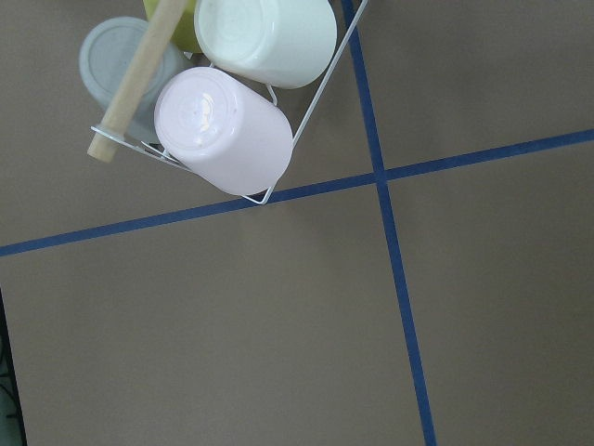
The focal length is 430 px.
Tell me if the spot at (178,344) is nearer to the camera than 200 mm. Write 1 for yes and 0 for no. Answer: 0
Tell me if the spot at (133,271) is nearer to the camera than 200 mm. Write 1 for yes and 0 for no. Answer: 0
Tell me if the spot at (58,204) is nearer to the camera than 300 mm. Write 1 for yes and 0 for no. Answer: 0
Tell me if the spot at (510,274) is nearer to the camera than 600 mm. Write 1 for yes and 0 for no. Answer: 1
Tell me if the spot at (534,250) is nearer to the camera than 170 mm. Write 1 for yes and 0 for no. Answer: 0
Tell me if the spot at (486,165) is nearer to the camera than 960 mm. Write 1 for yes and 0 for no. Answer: 1
